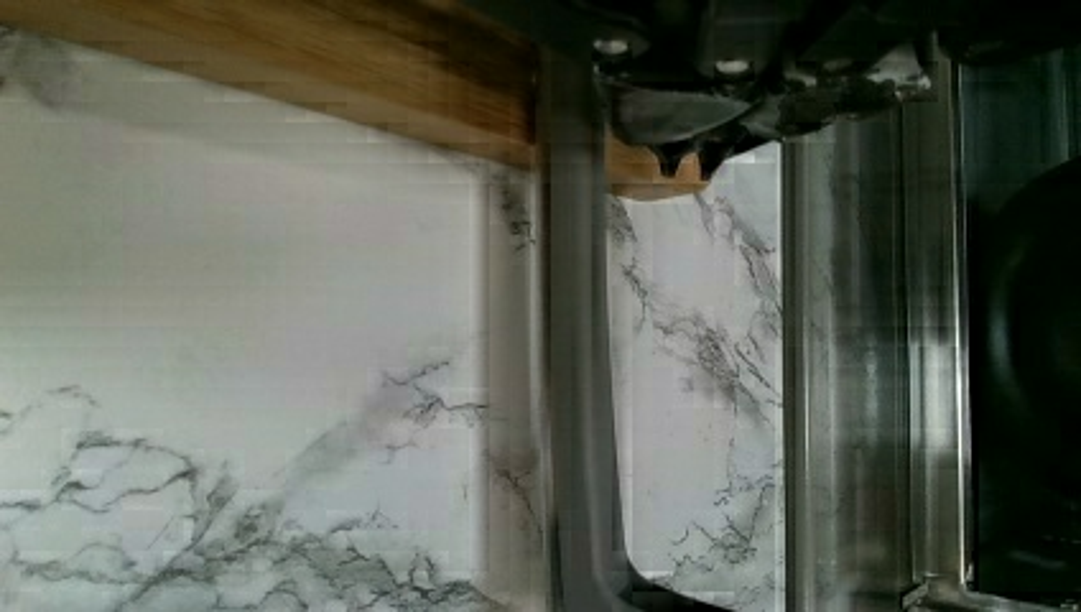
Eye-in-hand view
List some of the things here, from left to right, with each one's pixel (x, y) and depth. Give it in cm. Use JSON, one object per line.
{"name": "wooden board", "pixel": [437, 72], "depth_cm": 18.2}
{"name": "stainless steel stove", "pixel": [934, 299], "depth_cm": 31.0}

